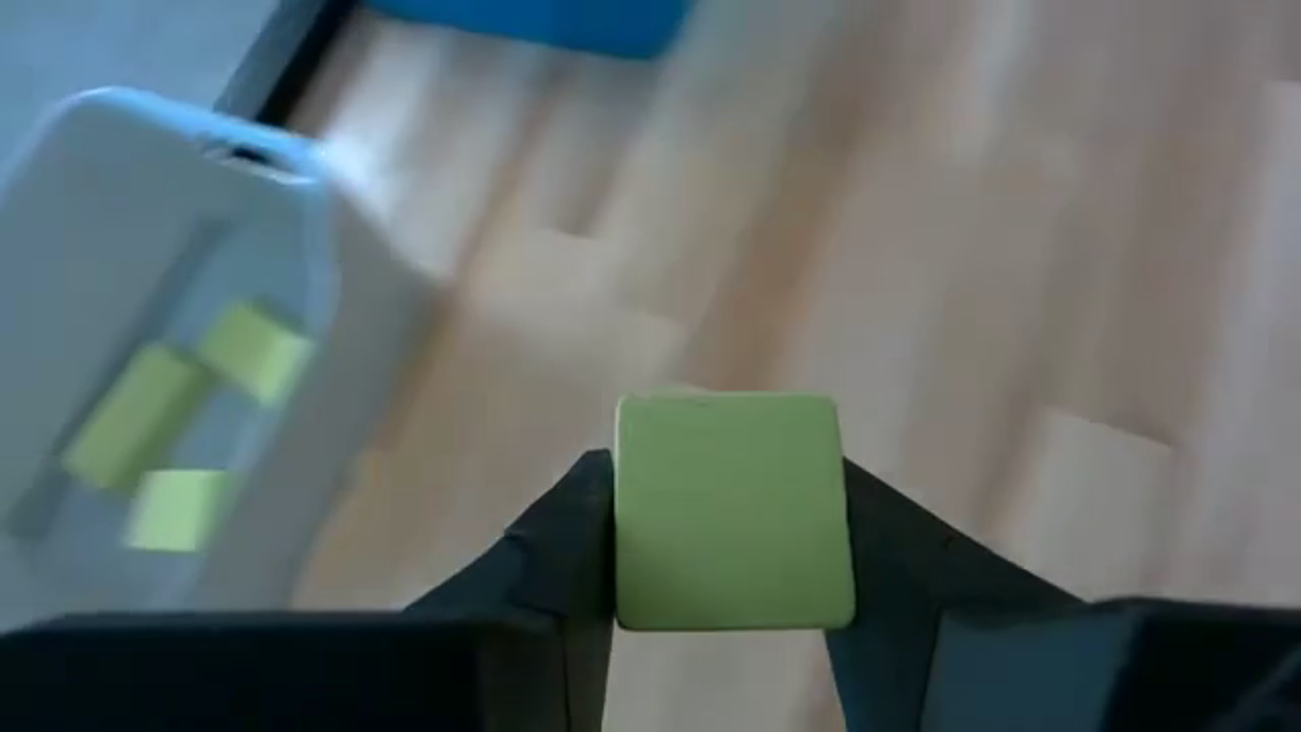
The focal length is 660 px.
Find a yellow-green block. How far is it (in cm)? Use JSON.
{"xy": [137, 419], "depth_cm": 27.4}
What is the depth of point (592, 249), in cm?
27.2
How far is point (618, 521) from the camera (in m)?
0.086
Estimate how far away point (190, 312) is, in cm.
30.3
